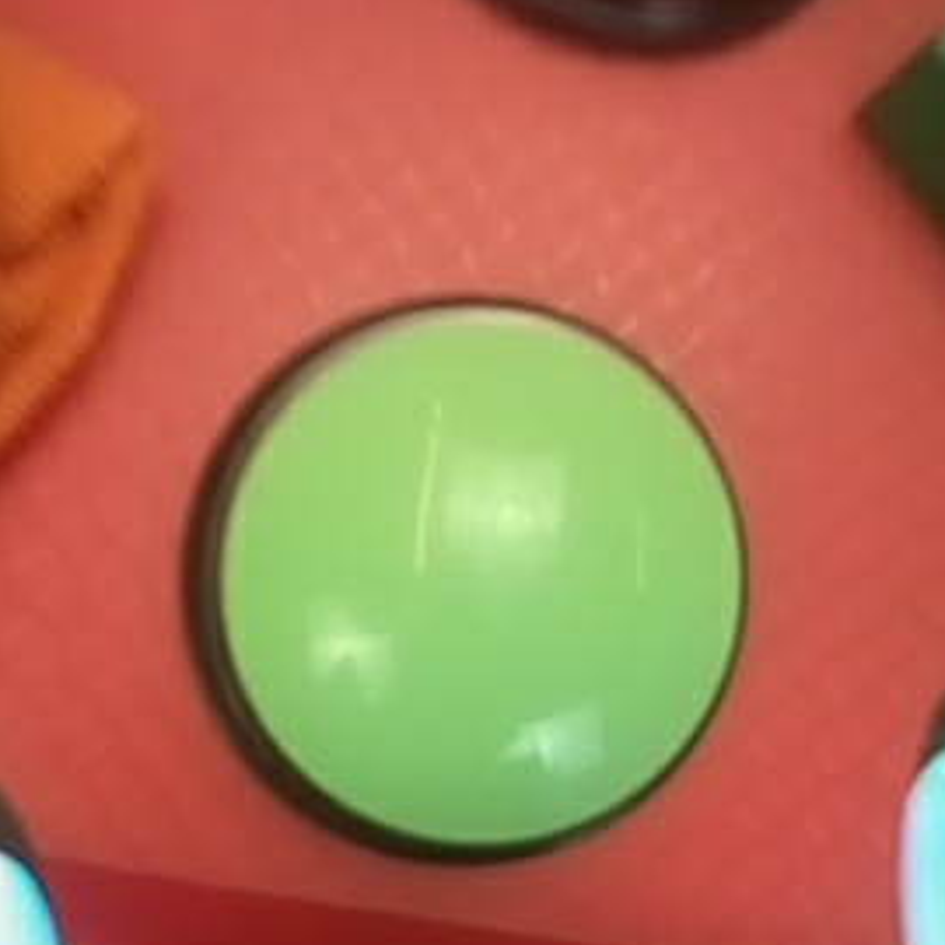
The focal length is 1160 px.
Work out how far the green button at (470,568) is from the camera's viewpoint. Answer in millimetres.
I'd estimate 150 mm.
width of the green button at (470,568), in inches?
Looks like 3.0 in.
